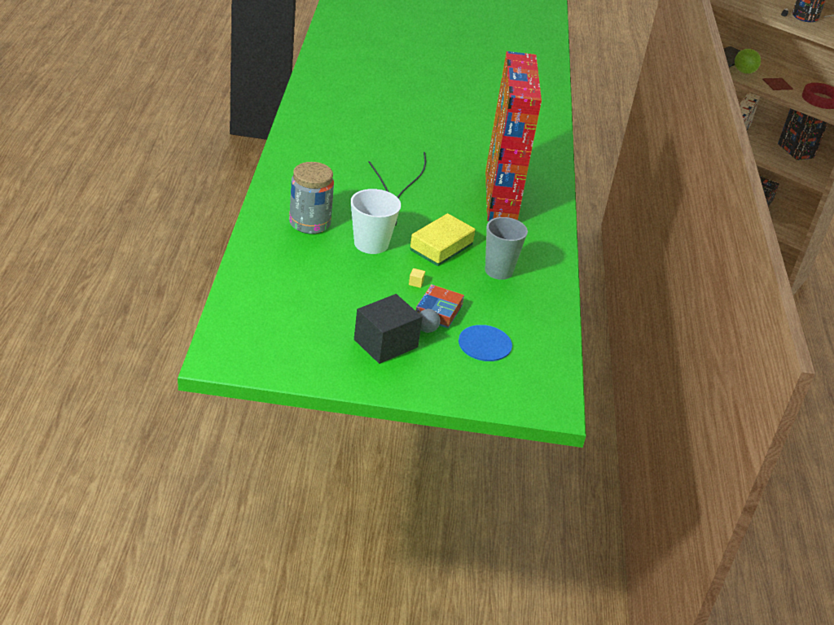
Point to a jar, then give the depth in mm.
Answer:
[311, 198], 2086 mm

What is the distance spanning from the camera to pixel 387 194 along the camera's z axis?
2.116m

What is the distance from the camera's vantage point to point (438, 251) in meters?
2.089

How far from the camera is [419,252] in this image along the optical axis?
83.66 inches

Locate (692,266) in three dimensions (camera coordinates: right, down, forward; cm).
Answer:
(58.0, -9.7, 244.1)

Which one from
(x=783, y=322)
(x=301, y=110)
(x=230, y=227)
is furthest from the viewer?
(x=230, y=227)

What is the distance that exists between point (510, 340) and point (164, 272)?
5.405 feet

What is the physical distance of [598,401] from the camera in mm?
3114

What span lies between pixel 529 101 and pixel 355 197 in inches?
14.06

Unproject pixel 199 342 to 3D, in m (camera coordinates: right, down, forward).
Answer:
(-0.350, 0.048, 1.873)

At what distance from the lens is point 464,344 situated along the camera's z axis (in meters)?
1.937

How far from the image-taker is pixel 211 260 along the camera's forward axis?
341.0 centimetres

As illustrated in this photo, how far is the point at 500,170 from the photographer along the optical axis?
2.170 m

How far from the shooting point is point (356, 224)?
6.835ft

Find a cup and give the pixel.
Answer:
(374,219)

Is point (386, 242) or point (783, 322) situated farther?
point (386, 242)

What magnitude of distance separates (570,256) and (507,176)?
0.192m

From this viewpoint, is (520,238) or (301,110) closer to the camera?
(520,238)

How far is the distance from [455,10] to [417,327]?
1.369 m
